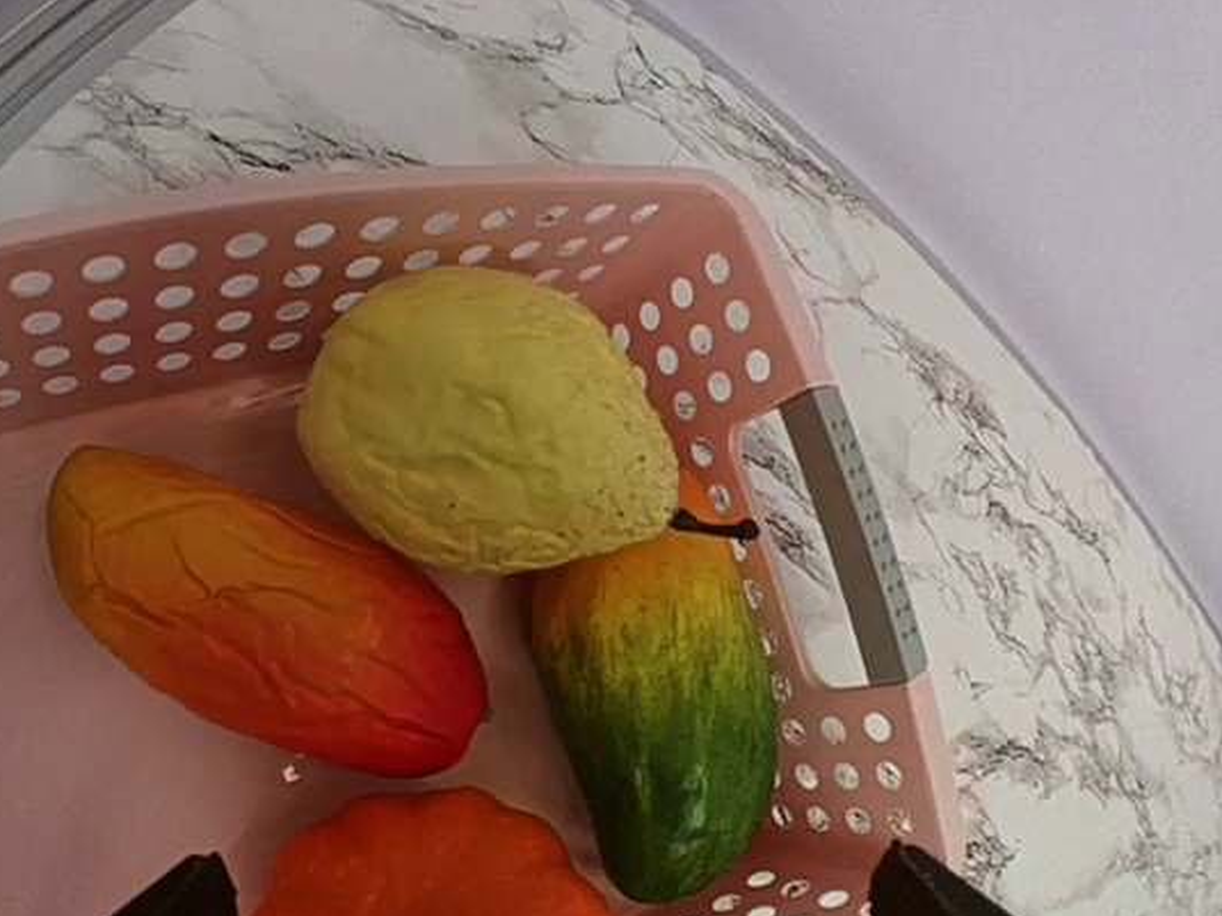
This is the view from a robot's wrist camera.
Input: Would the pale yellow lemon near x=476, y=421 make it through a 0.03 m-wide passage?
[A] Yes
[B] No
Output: [B] No
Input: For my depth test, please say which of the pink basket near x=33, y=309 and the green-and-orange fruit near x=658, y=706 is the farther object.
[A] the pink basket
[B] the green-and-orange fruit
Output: [B] the green-and-orange fruit
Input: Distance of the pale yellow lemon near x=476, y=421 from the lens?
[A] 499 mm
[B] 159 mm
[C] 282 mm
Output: [B] 159 mm
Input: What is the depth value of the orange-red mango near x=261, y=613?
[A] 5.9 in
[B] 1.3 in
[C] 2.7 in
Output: [A] 5.9 in
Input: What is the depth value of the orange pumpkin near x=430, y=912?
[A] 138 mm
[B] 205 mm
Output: [A] 138 mm
